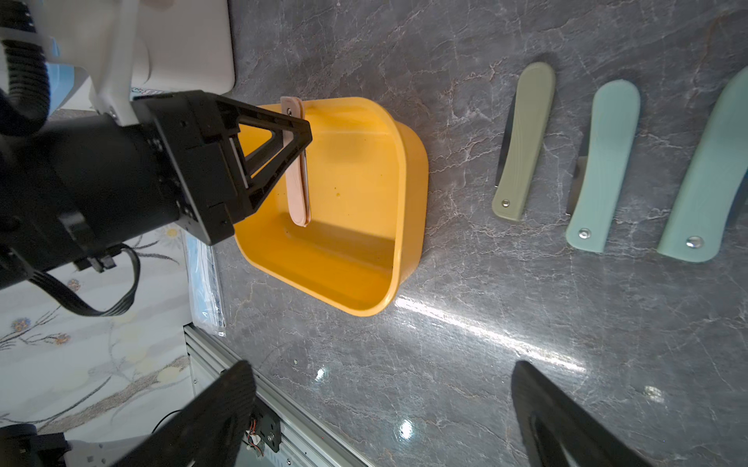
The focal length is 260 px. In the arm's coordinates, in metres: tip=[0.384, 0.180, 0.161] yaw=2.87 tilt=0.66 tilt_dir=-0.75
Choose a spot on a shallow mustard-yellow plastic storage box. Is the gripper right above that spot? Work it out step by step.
Shallow mustard-yellow plastic storage box: at (346, 258)
Spot straight below the gripper: (485, 264)
Gap right in the picture ≈ -0.151 m
Gap up in the picture ≈ -0.021 m, after correcting for the viewing angle (in raw pixels, the point is above the landing spot)
Picture right, in the arm's axes = (cos(yaw), sin(yaw)) = (cos(2.87), sin(2.87)) = (-0.963, 0.268)
Picture up, in the arm's axes = (-sin(yaw), cos(yaw)) = (-0.268, -0.963)
Move = gap right · picture right + gap up · picture up = -0.151 · (-0.963, 0.268) + (-0.021) · (-0.268, -0.963) = (0.151, -0.020) m
New position = tip + move = (0.384, 0.180) + (0.151, -0.020) = (0.535, 0.160) m
Length of the move = √(0.151² + (-0.020)²) = 0.152 m
Lined up (within 0.02 m)? 0.152 ≥ 0.02, so no
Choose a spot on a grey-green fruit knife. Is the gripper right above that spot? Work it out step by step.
Grey-green fruit knife: at (609, 140)
Spot straight below the gripper: (485, 264)
Gap right in the picture ≈ 0.067 m
Gap up in the picture ≈ 0.087 m
Picture right, in the arm's axes = (cos(yaw), sin(yaw)) = (cos(2.87), sin(2.87)) = (-0.963, 0.268)
Picture up, in the arm's axes = (-sin(yaw), cos(yaw)) = (-0.268, -0.963)
Move = gap right · picture right + gap up · picture up = 0.067 · (-0.963, 0.268) + 0.087 · (-0.268, -0.963) = (-0.088, -0.066) m
New position = tip + move = (0.384, 0.180) + (-0.088, -0.066) = (0.296, 0.114) m
Length of the move = √((-0.088)² + (-0.066)²) = 0.110 m
Lined up (within 0.02 m)? 0.110 ≥ 0.02, so no
